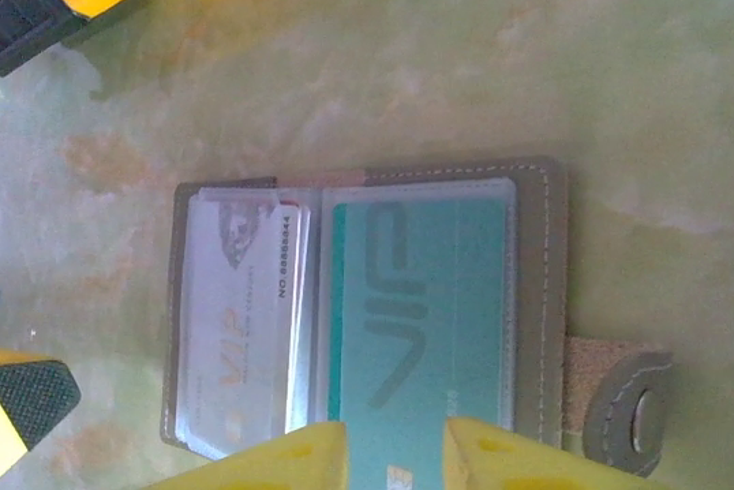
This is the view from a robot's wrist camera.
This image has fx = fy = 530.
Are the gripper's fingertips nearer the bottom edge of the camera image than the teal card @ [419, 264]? yes
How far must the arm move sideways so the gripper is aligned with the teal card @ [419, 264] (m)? right: 0.007
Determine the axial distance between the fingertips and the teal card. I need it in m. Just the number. 0.052
